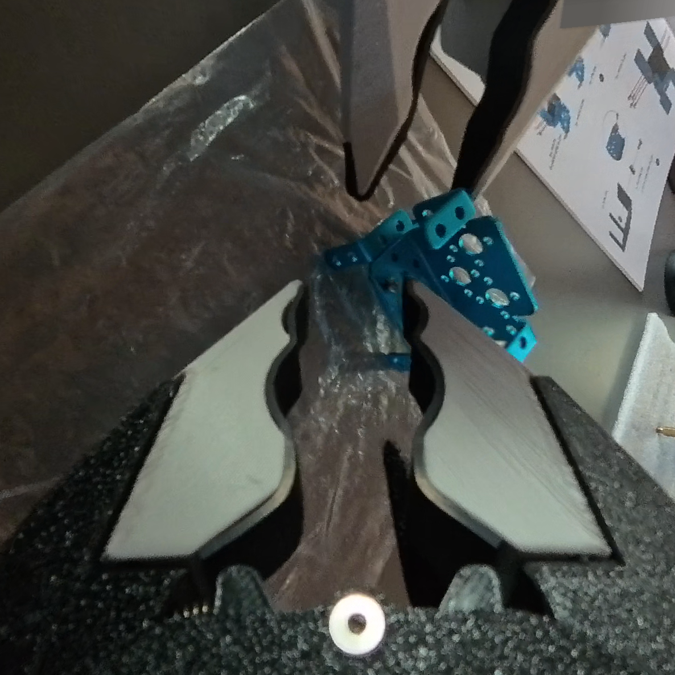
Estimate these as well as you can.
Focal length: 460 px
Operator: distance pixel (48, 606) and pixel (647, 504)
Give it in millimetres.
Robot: 83 millimetres
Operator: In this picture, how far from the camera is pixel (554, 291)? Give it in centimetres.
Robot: 25.9 centimetres
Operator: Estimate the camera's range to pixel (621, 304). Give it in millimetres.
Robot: 302 millimetres
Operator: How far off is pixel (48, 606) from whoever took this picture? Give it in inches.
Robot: 2.3 inches
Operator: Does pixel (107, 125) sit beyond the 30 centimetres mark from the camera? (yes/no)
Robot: No
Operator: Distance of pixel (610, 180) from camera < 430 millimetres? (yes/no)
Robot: Yes
